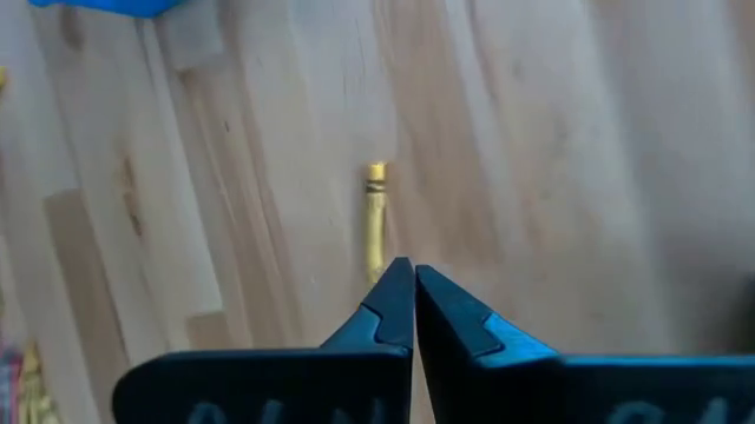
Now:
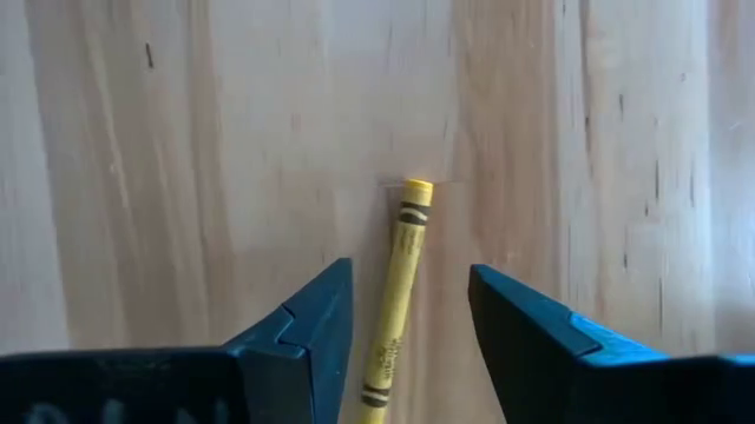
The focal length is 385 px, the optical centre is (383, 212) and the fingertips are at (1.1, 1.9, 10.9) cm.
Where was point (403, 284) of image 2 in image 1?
[375, 232]
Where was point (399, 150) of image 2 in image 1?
[361, 147]
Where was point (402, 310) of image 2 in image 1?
[378, 249]
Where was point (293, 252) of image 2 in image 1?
[313, 221]
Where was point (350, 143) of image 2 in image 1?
[333, 150]
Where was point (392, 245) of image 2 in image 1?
[367, 209]
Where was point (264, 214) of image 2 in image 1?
[295, 201]
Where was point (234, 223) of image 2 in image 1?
[279, 208]
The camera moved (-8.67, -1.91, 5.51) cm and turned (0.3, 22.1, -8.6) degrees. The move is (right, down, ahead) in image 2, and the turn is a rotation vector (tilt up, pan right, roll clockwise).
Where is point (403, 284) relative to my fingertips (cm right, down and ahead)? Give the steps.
Same point in image 1: (375, 232)
Lens distortion: small
Corrected for the turn = (375, 232) rotated by (-0.3, -22.1, 8.6) degrees = (214, 222)
Parallax in x = 214 - 403 = -189 px
Pixels from centre = 214 - 383 = -169 px
Depth = (focal length * move right - pixels from centre * move ahead) / parallax = (385 * (-8.67) - (-169) * 5.51) / (-189) = (-3337.95 - (-931.19)) / (-189) = -2406.76 / (-189) = 12.7 cm
Right of the camera = (x - centre x) * depth / focal length = (403 - 383) * 12.7 / 385 = 0.7 cm
Down from the camera = (y - centre y) * depth / focal length = (284 - 212) * 12.7 / 385 = 2.4 cm
Offset = (right, down, depth) - fingertips = (0.7, 2.4, 12.7) - (1.1, 1.9, 10.9) = (-0.4, 0.5, 1.8) cm
Between the fingers? no
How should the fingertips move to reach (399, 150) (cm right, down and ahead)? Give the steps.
Same point in image 1: (361, 147)
Lens distortion: small
Corrected for the turn = (361, 147) rotated by (-0.3, -22.1, 8.6) degrees = (213, 128)
Parallax in x = 213 - 399 = -186 px
Pixels from centre = 213 - 383 = -170 px
Depth = (focal length * move right - pixels from centre * move ahead) / parallax = (385 * (-8.67) - (-170) * 5.51) / (-186) = (-3337.95 - (-936.7)) / (-186) = -2401.25 / (-186) = 12.9 cm
Right of the camera = (x - centre x) * depth / focal length = (399 - 383) * 12.9 / 385 = 0.5 cm
Down from the camera = (y - centre y) * depth / focal length = (150 - 212) * 12.9 / 385 = -2.1 cm
Offset = (right, down, depth) - fingertips = (0.5, -2.1, 12.9) - (1.1, 1.9, 10.9) = (-0.6, -4.0, 2.0) cm
Between the fingers? no
